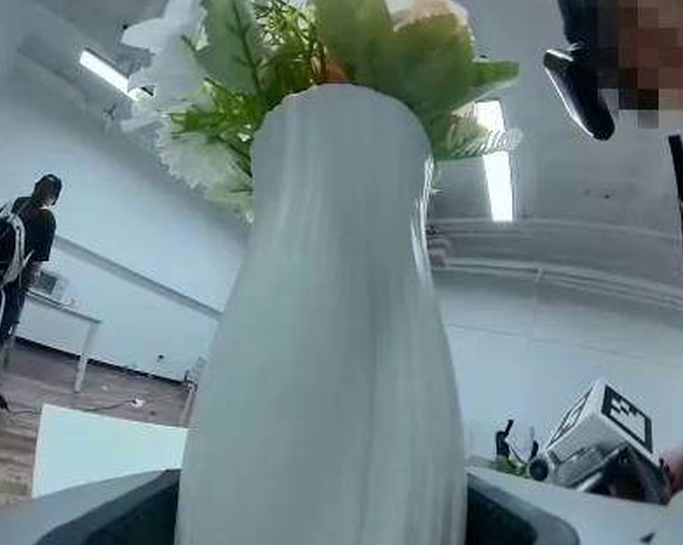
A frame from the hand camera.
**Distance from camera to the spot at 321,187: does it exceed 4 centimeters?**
yes

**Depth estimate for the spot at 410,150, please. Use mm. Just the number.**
116

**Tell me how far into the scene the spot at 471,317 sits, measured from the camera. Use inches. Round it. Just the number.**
146

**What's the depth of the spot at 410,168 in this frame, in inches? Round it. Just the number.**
4

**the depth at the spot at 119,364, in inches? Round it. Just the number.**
123

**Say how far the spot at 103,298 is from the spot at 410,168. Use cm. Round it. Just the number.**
452

